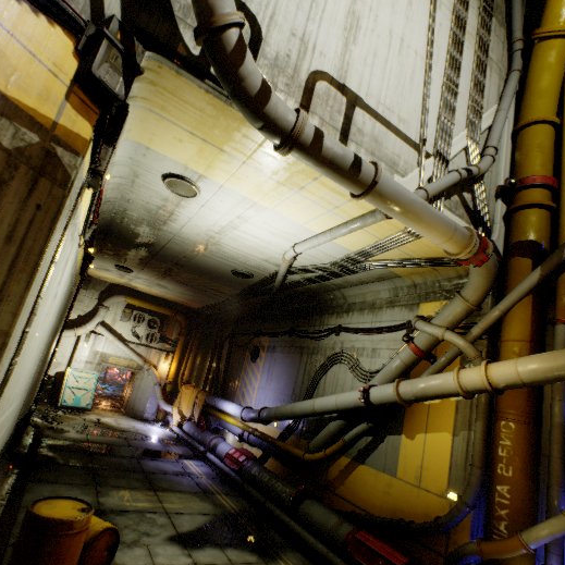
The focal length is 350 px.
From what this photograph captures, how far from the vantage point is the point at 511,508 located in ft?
19.7

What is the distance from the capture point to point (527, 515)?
19.4 ft

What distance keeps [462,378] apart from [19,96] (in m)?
7.64

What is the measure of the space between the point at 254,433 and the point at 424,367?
6.68 meters

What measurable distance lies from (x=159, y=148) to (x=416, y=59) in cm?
554

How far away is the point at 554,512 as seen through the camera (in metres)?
5.72

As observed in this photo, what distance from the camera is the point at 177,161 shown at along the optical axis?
6.97m

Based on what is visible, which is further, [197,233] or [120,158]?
[197,233]

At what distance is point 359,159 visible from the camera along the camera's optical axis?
5.41m

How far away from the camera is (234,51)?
14.2 ft

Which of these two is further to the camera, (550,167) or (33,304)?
(550,167)

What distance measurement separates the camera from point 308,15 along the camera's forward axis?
6103mm

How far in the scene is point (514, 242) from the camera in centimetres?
776

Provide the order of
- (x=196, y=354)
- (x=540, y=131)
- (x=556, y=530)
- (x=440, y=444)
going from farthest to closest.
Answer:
(x=196, y=354)
(x=540, y=131)
(x=440, y=444)
(x=556, y=530)

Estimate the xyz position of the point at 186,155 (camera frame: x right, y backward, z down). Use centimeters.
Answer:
(-182, -670, -238)

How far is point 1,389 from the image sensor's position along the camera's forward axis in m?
3.74

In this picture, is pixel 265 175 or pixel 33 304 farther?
pixel 265 175

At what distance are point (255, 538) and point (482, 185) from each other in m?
9.49

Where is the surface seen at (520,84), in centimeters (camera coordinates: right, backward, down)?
(611, -947, -506)

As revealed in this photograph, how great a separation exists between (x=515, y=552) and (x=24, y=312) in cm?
786

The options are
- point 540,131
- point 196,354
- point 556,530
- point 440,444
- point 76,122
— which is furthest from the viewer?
point 196,354

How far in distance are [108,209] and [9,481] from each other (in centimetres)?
708

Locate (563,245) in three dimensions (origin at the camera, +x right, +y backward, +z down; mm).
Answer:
(5300, -6785, -678)
